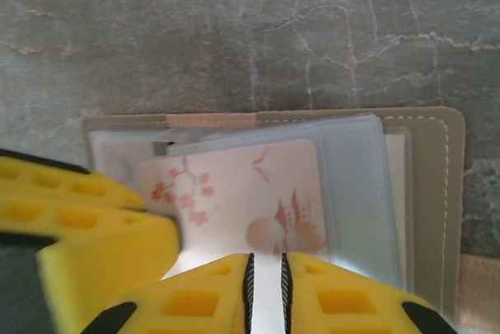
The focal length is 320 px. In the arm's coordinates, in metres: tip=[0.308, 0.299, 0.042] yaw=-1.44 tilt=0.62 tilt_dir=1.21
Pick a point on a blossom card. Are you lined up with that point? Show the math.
Blossom card: pixel (240, 199)
Where the gripper would land if lowered straight down: (285, 252)
Gap right in the picture ≈ -0.012 m
Gap up in the picture ≈ 0.017 m
Picture right, in the arm's axes = (cos(yaw), sin(yaw)) = (cos(-1.44), sin(-1.44)) = (0.130, -0.991)
Picture up, in the arm's axes = (-sin(yaw), cos(yaw)) = (0.991, 0.130)
Move = gap right × picture right + gap up × picture up = -0.012 × (0.130, -0.991) + 0.017 × (0.991, 0.130) = (0.015, 0.014) m
Goal = tip + move = (0.308, 0.299) + (0.015, 0.014) = (0.323, 0.313) m
Distance to move = √(0.015² + 0.014²) = 0.021 m
Lined up (within 0.02 m)? 0.021 ≥ 0.02, so no
